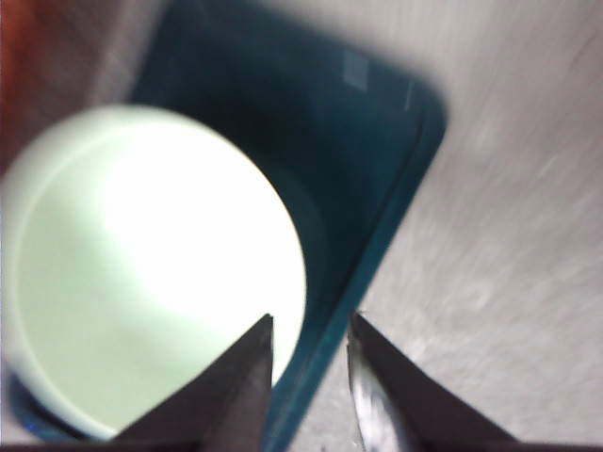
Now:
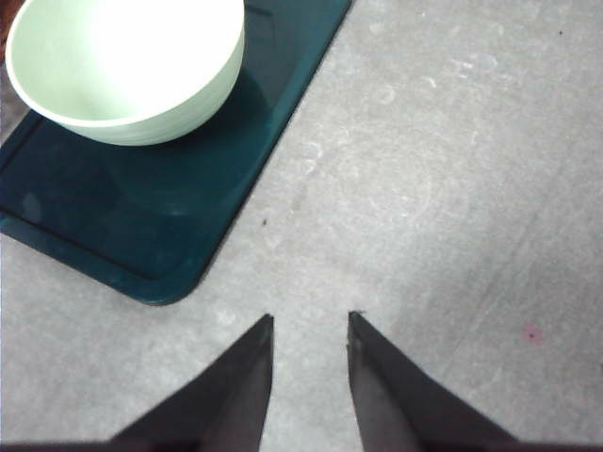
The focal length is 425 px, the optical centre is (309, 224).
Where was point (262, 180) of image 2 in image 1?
[319, 397]
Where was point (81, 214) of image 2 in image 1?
hidden
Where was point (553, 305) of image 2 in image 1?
out of view
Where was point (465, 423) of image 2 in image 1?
on the gripper
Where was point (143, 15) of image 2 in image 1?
[161, 204]
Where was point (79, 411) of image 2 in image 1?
out of view
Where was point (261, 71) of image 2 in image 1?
[316, 248]
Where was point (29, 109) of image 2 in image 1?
hidden
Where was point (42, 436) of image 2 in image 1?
out of view
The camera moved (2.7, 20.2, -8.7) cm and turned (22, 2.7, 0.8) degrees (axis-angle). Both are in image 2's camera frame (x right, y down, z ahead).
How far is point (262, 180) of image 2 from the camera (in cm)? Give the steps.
In image 1: (319, 397)
Lens distortion: small
Corrected for the turn = (319, 397) rotated by (-22, -2.7, -0.8) degrees = (303, 636)
Parallax in y = 636 - 180 = 456 px
Pixels from centre = 636 - 224 = 412 px
Depth = (focal length * move down - pixels from centre * move ahead) / parallax = (425 * 20.2 - 412 * (-8.7)) / 456 = (8585 - (-3584.4)) / 456 = 12169.4 / 456 = 26.7 cm
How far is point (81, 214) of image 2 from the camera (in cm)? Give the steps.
In image 1: hidden, so can't triangulate
Depth: about 26.2 cm
